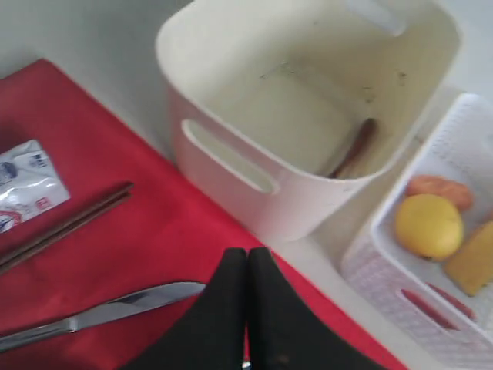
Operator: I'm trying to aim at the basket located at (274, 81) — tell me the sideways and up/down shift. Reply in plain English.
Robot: 1.5 in to the right and 0.6 in up.
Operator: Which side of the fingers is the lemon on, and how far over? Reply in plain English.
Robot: For the lemon: 6.3 in to the right.
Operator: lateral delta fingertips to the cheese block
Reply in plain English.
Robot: Roughly 7.9 in to the right.
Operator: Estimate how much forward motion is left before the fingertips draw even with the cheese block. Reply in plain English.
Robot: 7.3 in in the pointing direction.
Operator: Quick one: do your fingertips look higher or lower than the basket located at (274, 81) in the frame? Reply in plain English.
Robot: In the frame, the fingertips appear lower than the basket located at (274, 81).
